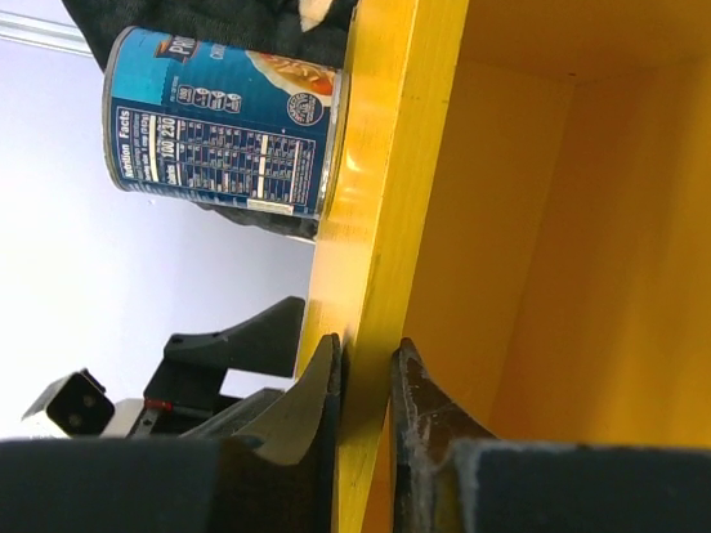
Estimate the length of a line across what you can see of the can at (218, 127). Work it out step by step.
Actual span ~ 8.6 cm
Edges: (206, 203), (231, 48)
Apparent span = sqrt((231 - 206)**2 + (203 - 48)**2) = 157 px
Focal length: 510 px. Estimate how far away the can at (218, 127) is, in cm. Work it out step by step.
Depth = focal length * actual span / apparent span = 510 * 8.6 / 157 = 27.9 cm
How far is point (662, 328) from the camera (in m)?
0.232
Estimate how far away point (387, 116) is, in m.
0.125
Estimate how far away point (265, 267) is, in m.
0.790
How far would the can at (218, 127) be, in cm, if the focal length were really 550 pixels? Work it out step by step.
Depth = focal length * actual span / apparent span = 550 * 8.6 / 157 = 30.1 cm
